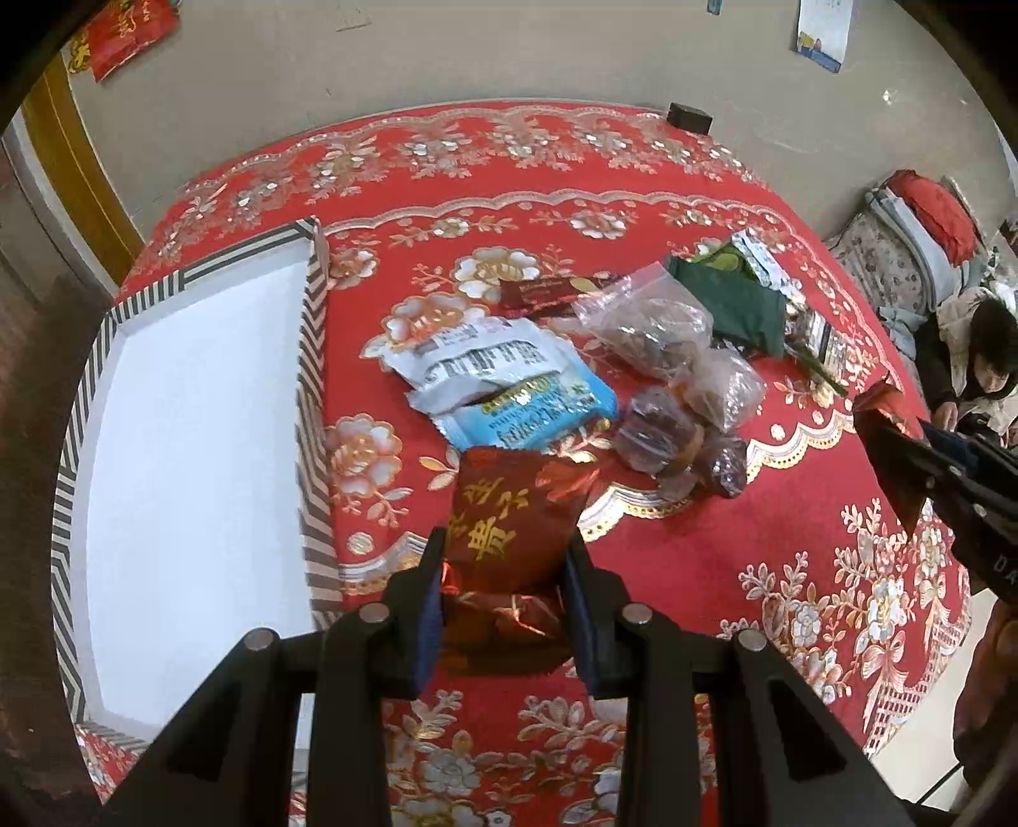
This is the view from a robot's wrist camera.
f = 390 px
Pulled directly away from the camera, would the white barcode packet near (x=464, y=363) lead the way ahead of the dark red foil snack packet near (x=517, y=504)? yes
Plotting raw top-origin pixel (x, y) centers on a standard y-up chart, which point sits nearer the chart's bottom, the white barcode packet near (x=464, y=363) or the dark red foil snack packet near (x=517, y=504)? the white barcode packet
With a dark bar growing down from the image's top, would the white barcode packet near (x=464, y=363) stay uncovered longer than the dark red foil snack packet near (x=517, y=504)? no
